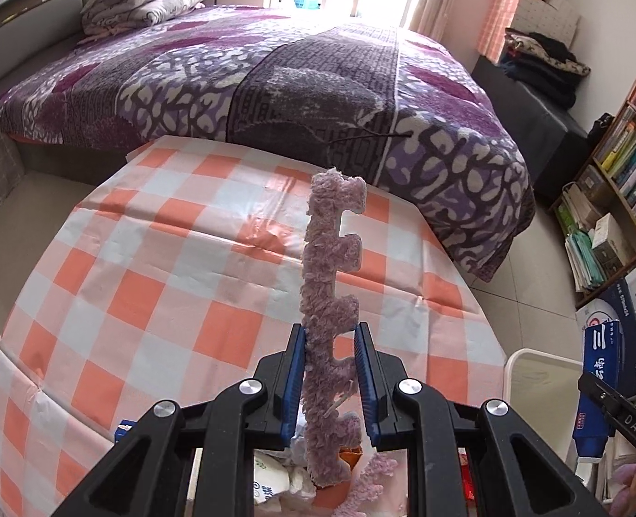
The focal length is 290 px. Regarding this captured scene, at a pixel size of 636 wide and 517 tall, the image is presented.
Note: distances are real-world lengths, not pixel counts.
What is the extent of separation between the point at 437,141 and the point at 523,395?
0.475 metres

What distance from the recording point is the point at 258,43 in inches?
20.33

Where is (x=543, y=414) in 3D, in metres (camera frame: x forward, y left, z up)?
(0.328, -0.395, -0.275)

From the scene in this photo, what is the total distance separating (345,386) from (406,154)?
1.238 feet

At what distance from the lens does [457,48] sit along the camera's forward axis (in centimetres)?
156.8

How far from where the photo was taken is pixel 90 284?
0.249 meters

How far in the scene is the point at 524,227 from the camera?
0.472 meters

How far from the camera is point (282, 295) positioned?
0.913 feet

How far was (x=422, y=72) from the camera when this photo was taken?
0.559m

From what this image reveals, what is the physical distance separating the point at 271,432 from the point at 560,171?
4.158ft

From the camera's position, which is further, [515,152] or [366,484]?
[515,152]

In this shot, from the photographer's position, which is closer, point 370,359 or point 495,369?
point 370,359

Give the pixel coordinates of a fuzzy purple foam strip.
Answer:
(332, 281)

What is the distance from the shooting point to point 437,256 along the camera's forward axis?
1.193ft

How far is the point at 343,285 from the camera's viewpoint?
11.56 inches

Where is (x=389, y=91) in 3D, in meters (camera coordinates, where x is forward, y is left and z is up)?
(0.430, -0.123, 0.294)

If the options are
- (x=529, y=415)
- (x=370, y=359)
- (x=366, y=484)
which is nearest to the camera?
(x=370, y=359)

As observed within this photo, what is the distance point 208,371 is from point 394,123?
0.403 meters

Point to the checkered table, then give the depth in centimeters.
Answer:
[151,258], 27.8 centimeters
